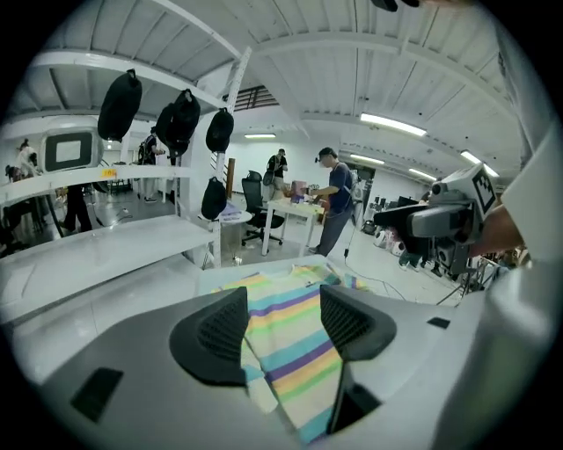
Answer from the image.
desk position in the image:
(299,209)
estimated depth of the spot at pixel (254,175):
2.0 m.
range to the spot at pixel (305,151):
4.0 m.
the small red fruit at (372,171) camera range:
Not in frame.
